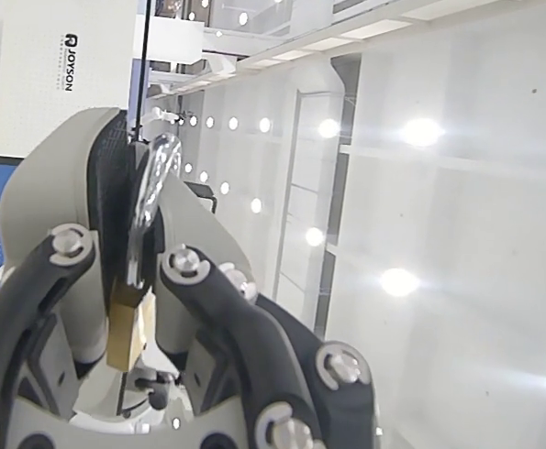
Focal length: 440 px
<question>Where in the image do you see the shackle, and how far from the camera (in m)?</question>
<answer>[157, 180], 0.11m</answer>
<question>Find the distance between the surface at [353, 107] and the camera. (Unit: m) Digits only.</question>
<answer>5.50</answer>
